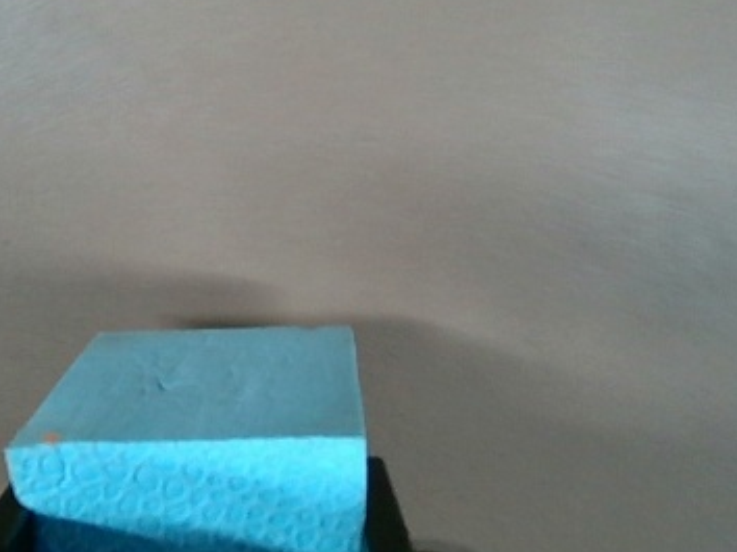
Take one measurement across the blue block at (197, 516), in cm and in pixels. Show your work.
True span ≈ 5.3 cm
Endpoints: (38, 516), (363, 516)
Span in the image = 363 - 38 = 325 px
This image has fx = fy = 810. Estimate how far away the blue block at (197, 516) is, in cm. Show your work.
Depth = focal length · true span / span in the image = 810 · 5.3 / 325 = 13.2 cm
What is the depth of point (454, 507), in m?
0.227
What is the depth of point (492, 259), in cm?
21.8
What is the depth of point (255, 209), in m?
0.220
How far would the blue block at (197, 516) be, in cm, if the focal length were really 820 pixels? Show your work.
Depth = focal length · true span / span in the image = 820 · 5.3 / 325 = 13.4 cm
